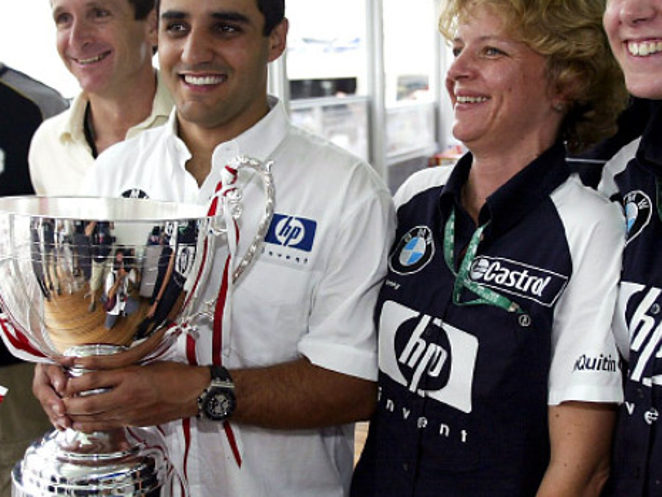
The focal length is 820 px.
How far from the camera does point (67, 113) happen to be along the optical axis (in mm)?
1995

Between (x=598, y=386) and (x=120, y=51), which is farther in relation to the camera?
(x=120, y=51)

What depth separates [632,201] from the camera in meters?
1.27

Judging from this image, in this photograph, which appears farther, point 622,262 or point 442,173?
point 442,173

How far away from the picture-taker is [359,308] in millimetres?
1352

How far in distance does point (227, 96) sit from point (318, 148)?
18 cm

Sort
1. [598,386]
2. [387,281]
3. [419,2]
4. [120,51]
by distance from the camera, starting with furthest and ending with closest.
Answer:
[419,2] > [120,51] > [387,281] > [598,386]

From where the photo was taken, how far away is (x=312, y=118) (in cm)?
526

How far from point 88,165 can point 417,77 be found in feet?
18.7

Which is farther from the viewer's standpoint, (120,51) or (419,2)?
(419,2)

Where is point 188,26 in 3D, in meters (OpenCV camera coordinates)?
(-0.24, -0.37, 1.36)

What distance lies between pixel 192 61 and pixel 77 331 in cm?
53

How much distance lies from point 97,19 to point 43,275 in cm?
114

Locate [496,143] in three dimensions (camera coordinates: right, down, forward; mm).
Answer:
(265, -170, 1320)

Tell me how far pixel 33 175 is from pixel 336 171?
3.26ft

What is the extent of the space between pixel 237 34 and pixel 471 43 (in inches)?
15.2

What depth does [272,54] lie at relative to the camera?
1451 millimetres

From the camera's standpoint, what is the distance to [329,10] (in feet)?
17.8

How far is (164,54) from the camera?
1.37 metres

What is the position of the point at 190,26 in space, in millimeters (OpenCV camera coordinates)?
(-235, -371, 1351)

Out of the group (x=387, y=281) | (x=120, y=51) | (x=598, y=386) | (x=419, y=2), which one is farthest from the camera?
(x=419, y=2)

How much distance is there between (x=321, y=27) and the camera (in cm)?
531

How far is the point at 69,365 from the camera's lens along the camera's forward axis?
1.05 m
